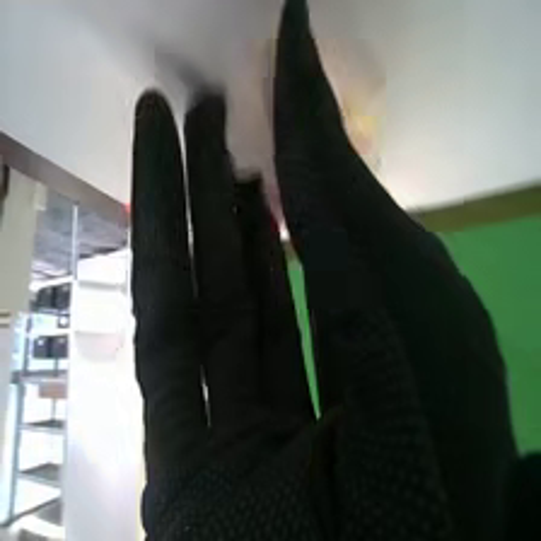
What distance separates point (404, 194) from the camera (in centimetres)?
20.4

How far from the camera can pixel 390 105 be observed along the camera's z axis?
0.133 meters

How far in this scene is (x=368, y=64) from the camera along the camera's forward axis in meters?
0.114

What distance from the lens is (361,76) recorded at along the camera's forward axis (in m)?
0.119

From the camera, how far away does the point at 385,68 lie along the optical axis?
0.383ft

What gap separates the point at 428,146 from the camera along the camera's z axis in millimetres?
160
